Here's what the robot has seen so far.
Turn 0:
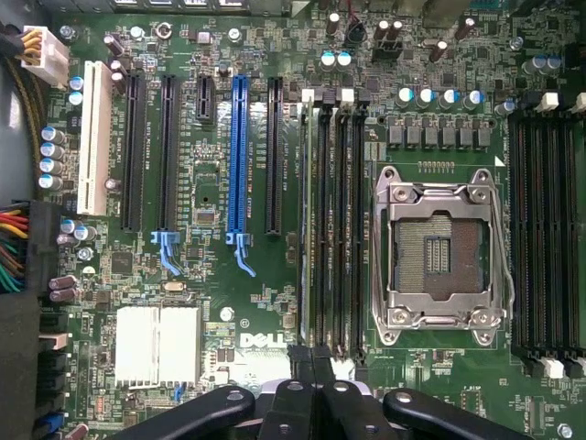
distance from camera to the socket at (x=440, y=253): 207mm.
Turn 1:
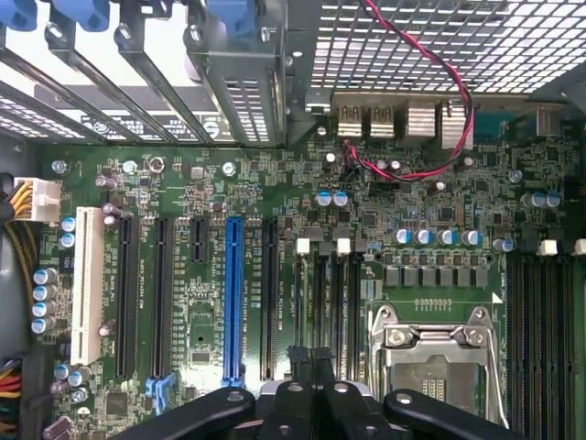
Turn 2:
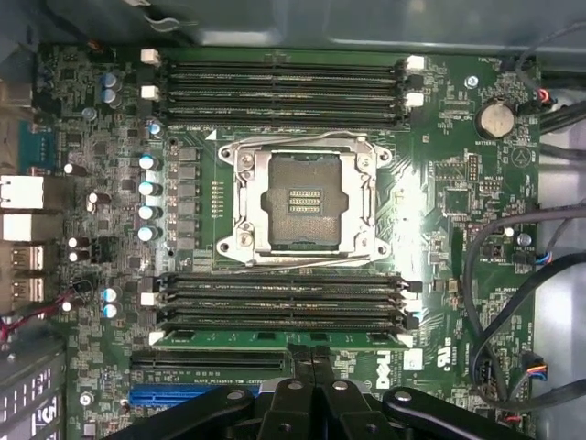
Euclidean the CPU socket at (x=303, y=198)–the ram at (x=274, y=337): 81mm.
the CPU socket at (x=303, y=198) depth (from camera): 213mm.
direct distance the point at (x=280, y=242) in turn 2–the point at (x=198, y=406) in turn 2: 126mm.
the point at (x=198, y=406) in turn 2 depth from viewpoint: 94mm.
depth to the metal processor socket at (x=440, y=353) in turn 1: 201mm.
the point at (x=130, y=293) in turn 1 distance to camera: 205mm.
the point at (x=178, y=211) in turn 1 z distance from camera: 211mm.
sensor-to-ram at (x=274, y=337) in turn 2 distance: 201mm.
